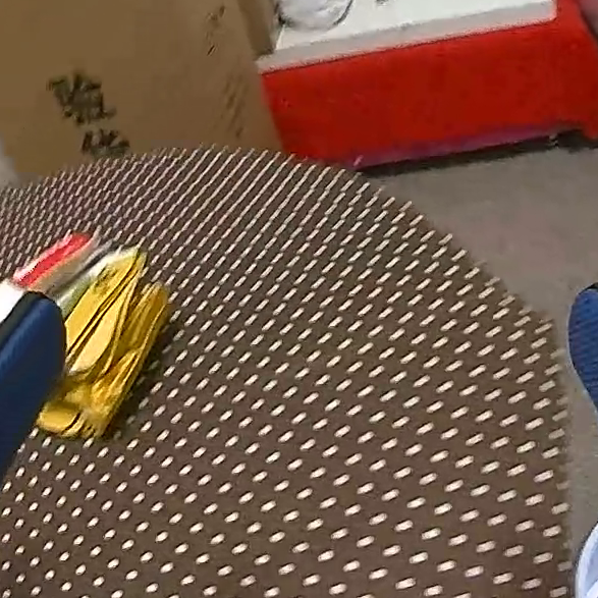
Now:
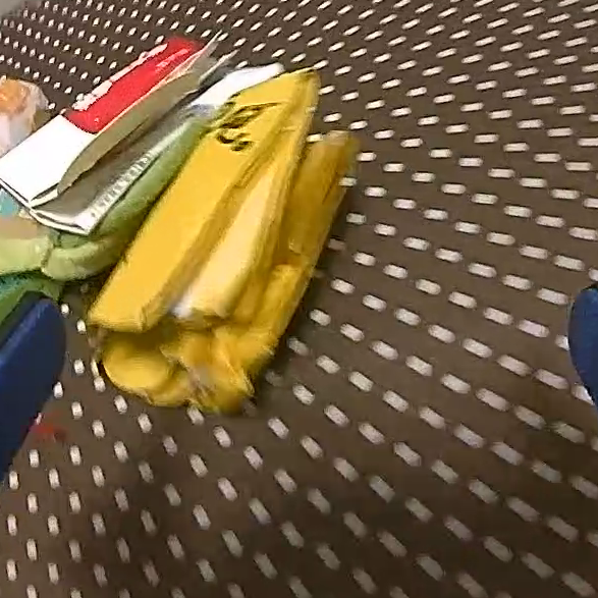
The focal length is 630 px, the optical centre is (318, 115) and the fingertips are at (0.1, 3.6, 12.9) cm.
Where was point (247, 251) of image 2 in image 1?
[106, 343]
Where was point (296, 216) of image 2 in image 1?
[135, 326]
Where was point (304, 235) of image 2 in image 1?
[139, 336]
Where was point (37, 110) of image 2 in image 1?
out of view
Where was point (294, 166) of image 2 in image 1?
[132, 300]
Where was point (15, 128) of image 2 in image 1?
out of view
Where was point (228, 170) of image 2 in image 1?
[95, 305]
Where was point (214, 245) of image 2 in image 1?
[85, 342]
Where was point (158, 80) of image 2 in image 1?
[65, 258]
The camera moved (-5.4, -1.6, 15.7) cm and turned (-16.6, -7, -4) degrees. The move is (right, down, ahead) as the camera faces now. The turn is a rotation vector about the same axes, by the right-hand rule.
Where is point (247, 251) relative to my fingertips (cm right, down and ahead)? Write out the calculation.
Match in image 1: (106, 343)
Lens distortion: too large to triangulate
Depth by eye ~ 15.0 cm
Right of the camera = (x - centre x) * depth / focal length = (247 - 318) * 15.0 / 630 = -1.7 cm
Down from the camera = (y - centre y) * depth / focal length = (251 - 115) * 15.0 / 630 = 3.2 cm
Offset = (right, down, depth) - fingertips = (-1.7, 3.2, 15.0) - (0.1, 3.6, 12.9) = (-1.8, -0.4, 2.1) cm
Would closing now pinch that exact spot? no
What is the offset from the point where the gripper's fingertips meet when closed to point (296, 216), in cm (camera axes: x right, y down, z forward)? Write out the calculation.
Match in image 1: (135, 326)
Lens distortion: too large to triangulate
Depth by eye ~ 16.8 cm
Right of the camera = (x - centre x) * depth / focal length = (296 - 318) * 16.8 / 630 = -0.6 cm
Down from the camera = (y - centre y) * depth / focal length = (216 - 115) * 16.8 / 630 = 2.7 cm
Offset = (right, down, depth) - fingertips = (-0.6, 2.7, 16.8) - (0.1, 3.6, 12.9) = (-0.7, -0.9, 3.9) cm
Would closing now pinch that exact spot? no
